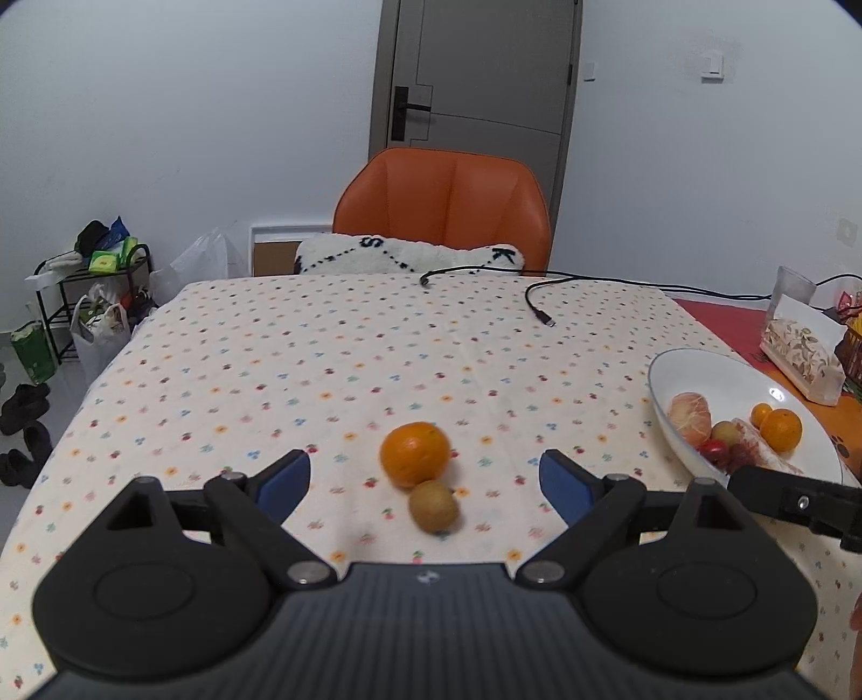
Answer: to be horizontally centred in the photo, the white plate at <731, 385> moves left.
The horizontal direction the small round brown fruit at <432, 506> must move in the image to reach the white plate at <731, 385> is right.
the small round brown fruit at <432, 506> is the destination; in depth from the camera, the white plate at <731, 385> goes closer
The small round brown fruit at <432, 506> is the target; the vertical direction the white plate at <731, 385> needs to travel in the image is down.
